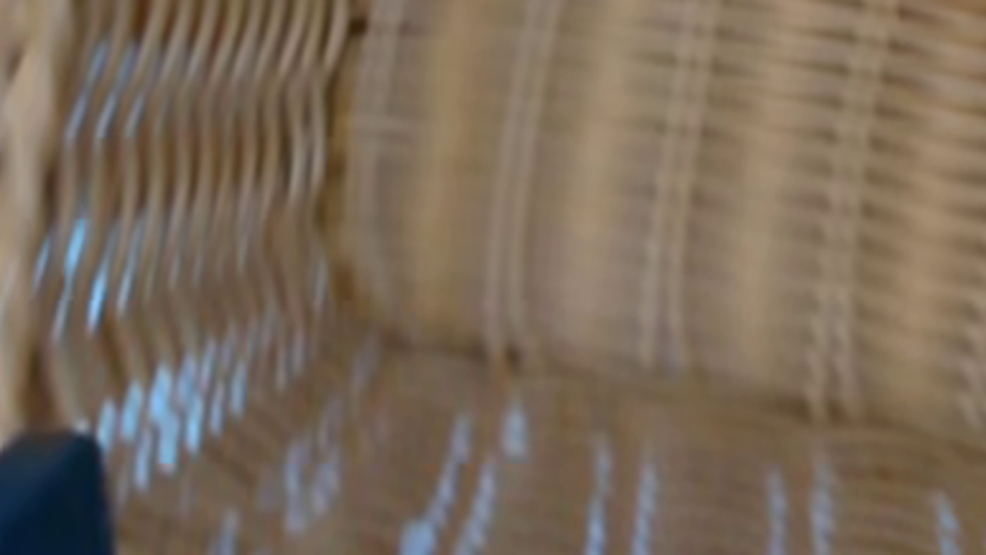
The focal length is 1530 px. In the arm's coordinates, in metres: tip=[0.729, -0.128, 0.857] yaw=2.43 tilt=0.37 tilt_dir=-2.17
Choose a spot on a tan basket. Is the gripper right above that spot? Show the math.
Tan basket: at (587, 281)
Spot straight below the gripper: (633, 273)
Error right in the image ≈ -0.008 m
Error up in the image ≈ -0.002 m
Image right, in the arm's axes = (cos(yaw), sin(yaw)) = (cos(2.43), sin(2.43)) = (-0.757, 0.653)
Image up, in the arm's axes = (-sin(yaw), cos(yaw)) = (-0.653, -0.757)
Move = error right * image right + error up * image up = -0.008 * (-0.757, 0.653) + (-0.002) * (-0.653, -0.757) = (0.007, -0.004) m
Goal = tip + move = (0.729, -0.128) + (0.007, -0.004) = (0.736, -0.132) m
Distance to move = sqrt(0.007^2 + (-0.004)^2) = 0.008 m
Lined up (within 0.02 m)? 0.008 < 0.02, so yes
